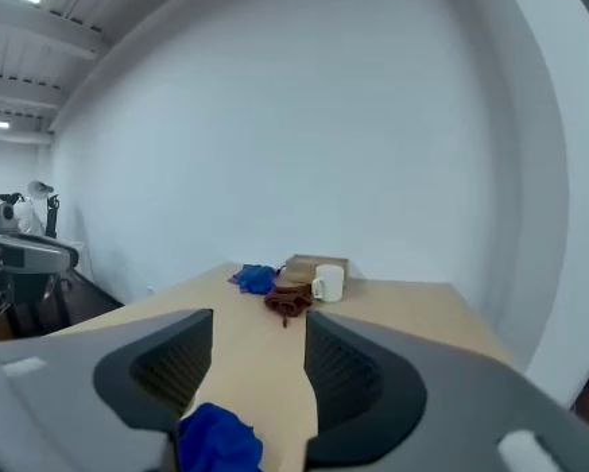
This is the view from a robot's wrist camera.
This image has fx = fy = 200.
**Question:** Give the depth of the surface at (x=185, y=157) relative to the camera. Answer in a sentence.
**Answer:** Relative to the camera, the surface at (x=185, y=157) sits at a depth of 984 mm.

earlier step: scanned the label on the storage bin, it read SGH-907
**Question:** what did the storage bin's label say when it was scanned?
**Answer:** it said SGH-907

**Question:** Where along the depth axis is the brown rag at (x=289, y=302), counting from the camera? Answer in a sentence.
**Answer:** In camera coordinates, the brown rag at (x=289, y=302) has a depth of 553 mm.

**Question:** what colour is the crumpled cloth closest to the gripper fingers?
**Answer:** bright blue

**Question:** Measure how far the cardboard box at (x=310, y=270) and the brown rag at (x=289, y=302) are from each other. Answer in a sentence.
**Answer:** The segment joining the cardboard box at (x=310, y=270) and the brown rag at (x=289, y=302) has a length of 221 mm.

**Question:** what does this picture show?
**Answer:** a gripper's two open fingers over a light wooden table with some crumpled cloths, a mug and a small box on it, in front of a plain wall.

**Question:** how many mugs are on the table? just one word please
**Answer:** one

